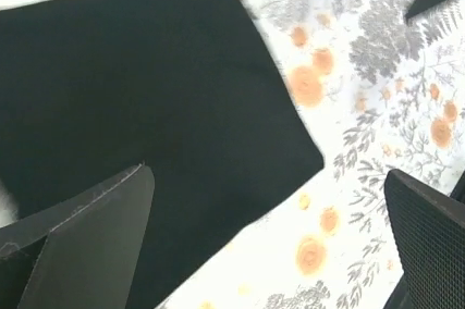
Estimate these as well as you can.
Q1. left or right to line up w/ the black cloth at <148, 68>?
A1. Left.

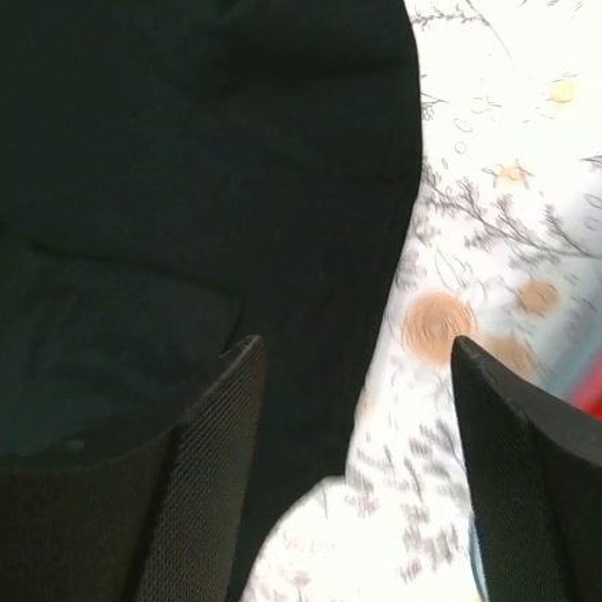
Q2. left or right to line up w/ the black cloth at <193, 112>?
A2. Left.

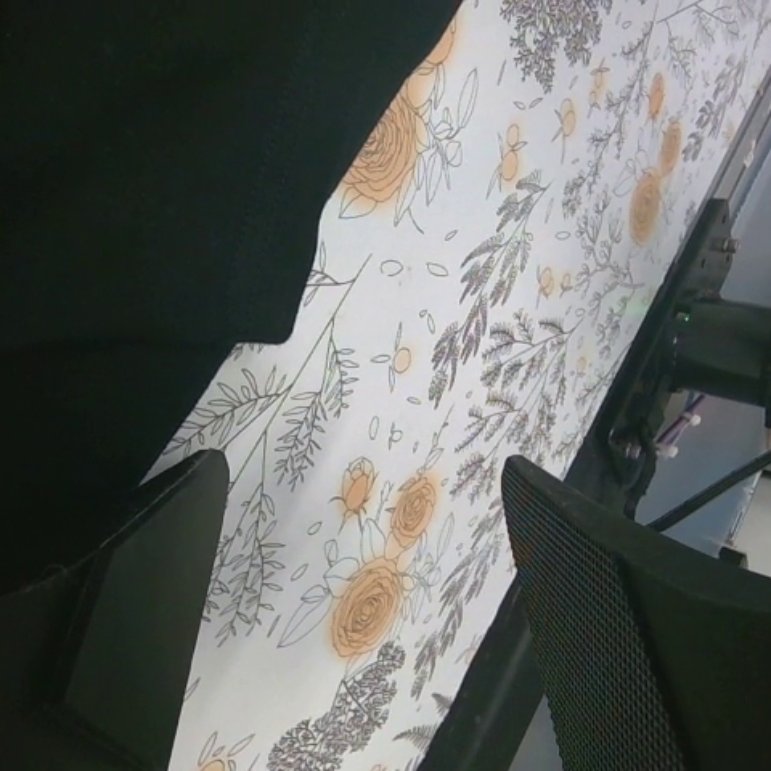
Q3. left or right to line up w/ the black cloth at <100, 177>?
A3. Left.

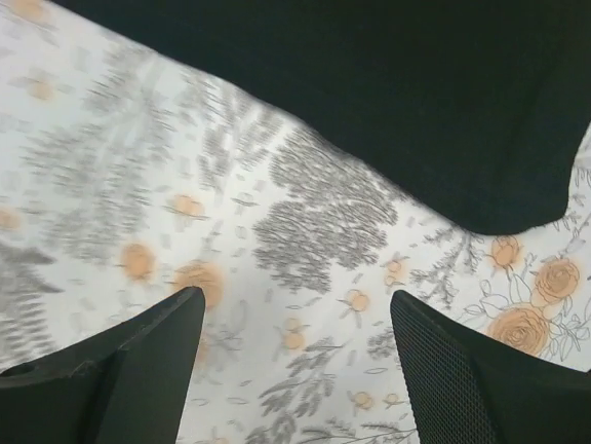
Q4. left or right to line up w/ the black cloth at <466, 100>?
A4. Right.

